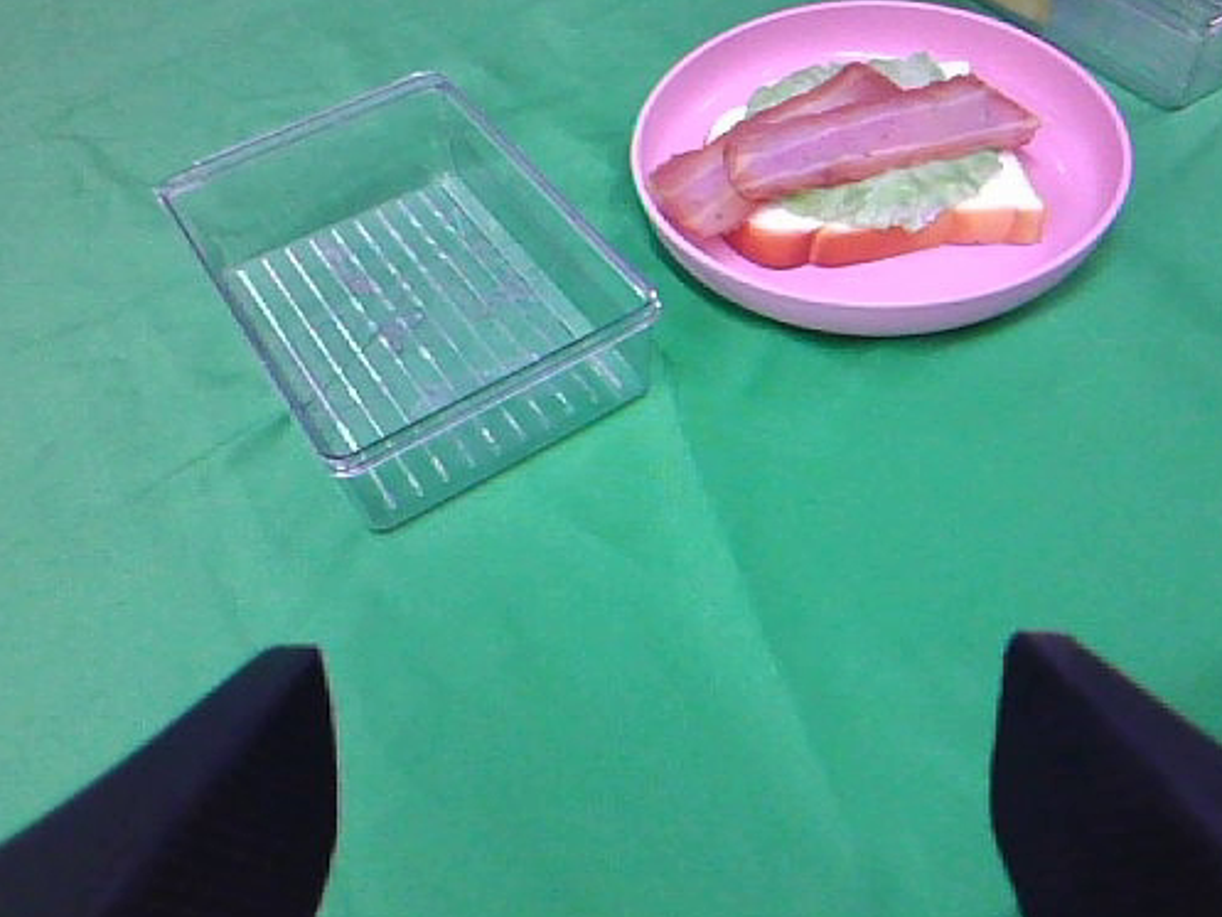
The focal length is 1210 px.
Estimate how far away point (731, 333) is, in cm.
49.7
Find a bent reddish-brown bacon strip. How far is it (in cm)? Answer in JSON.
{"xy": [950, 116], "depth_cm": 52.7}
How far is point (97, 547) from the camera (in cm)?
44.7
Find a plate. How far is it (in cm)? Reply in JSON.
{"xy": [935, 288], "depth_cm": 50.0}
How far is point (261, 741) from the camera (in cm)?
9.9
